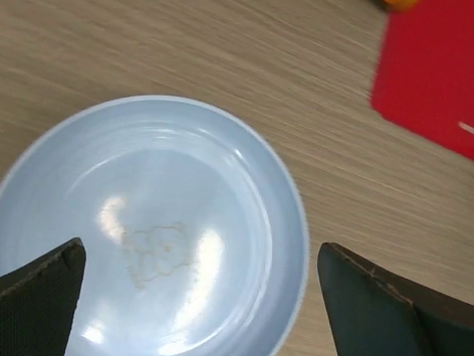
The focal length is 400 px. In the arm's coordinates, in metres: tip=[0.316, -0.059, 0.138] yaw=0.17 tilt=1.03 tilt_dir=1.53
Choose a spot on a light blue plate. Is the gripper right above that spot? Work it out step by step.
Light blue plate: pixel (143, 258)
Going straight down, the gripper lands at: (148, 247)
Gap right in the image ~ -0.003 m
Gap up in the image ~ -0.008 m
Image right, in the arm's axes = (cos(yaw), sin(yaw)) = (cos(0.17), sin(0.17)) = (0.986, 0.169)
Image up, in the arm's axes = (-sin(yaw), cos(yaw)) = (-0.169, 0.986)
Move = gap right * image right + gap up * image up = -0.003 * (0.986, 0.169) + (-0.008) * (-0.169, 0.986) = (-0.002, -0.008) m
Target = tip + move = (0.316, -0.059) + (-0.002, -0.008) = (0.314, -0.067) m
Distance to move = sqrt((-0.002)**2 + (-0.008)**2) = 0.008 m
Lined up (within 0.02 m)? 0.008 < 0.02, so yes
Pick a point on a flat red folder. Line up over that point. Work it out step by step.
Flat red folder: pixel (464, 67)
Going straight down, the gripper lands at: (148, 247)
Gap right in the image ~ 0.294 m
Gap up in the image ~ 0.167 m
Image right, in the arm's axes = (cos(yaw), sin(yaw)) = (cos(0.17), sin(0.17)) = (0.986, 0.169)
Image up, in the arm's axes = (-sin(yaw), cos(yaw)) = (-0.169, 0.986)
Move = gap right * image right + gap up * image up = 0.294 * (0.986, 0.169) + 0.167 * (-0.169, 0.986) = (0.262, 0.214) m
Target = tip + move = (0.316, -0.059) + (0.262, 0.214) = (0.578, 0.155) m
Distance to move = sqrt(0.262**2 + 0.214**2) = 0.338 m
Lined up before the move (within 0.02 m)? 0.338 >= 0.02, so no
